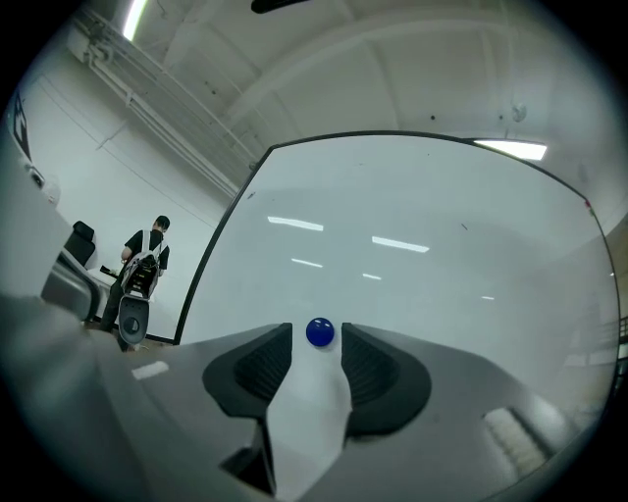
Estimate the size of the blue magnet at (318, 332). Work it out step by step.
True size ~ 2.8 cm
Edge pixels: (306, 332), (334, 332)
Size in pixels = 334 - 306 = 28 px
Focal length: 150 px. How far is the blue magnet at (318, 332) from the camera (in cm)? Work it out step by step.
Depth = focal length * true size / size in pixels = 150 * 2.8 / 28 = 15.0 cm
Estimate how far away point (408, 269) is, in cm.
14.5
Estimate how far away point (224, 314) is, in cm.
18.5
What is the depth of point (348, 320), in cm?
14.2
